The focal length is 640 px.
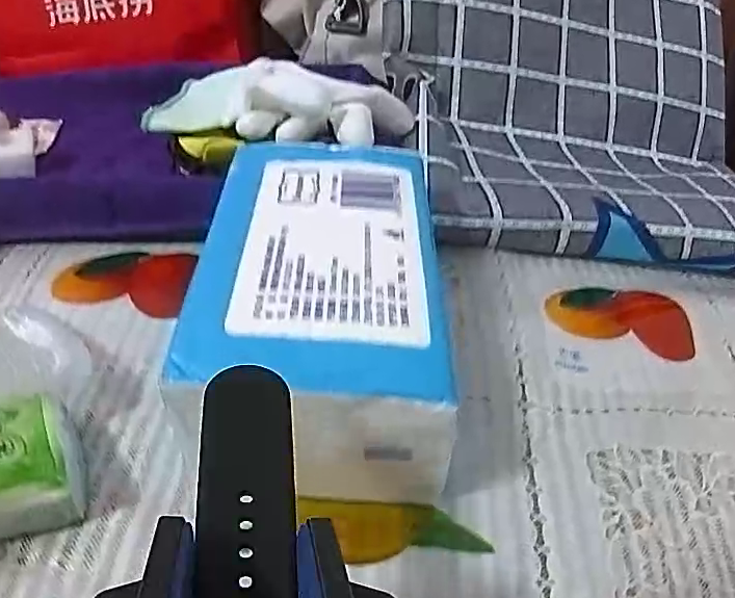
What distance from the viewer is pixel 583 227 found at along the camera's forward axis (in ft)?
1.08

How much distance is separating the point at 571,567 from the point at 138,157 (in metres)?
0.35

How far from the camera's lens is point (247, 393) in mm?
143

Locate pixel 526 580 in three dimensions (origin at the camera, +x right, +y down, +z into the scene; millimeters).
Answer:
(55, 90, 192)

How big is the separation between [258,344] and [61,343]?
0.425 ft

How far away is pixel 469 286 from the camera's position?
0.31 m

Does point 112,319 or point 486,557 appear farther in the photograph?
point 112,319

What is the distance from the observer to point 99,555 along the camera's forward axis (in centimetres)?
18.4

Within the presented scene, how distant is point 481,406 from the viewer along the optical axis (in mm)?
252

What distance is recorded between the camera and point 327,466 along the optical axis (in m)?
0.20

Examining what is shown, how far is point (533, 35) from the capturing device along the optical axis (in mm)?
413

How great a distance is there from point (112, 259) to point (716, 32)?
1.530 feet

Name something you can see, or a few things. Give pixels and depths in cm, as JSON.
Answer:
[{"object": "checked cushion", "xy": [555, 30], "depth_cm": 41.5}]

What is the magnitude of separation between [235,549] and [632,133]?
0.43 m

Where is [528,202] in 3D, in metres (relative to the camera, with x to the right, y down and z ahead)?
(0.087, -0.052, 0.335)

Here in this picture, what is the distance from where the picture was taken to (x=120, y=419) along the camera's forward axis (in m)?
0.23

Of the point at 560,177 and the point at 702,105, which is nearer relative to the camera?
the point at 560,177
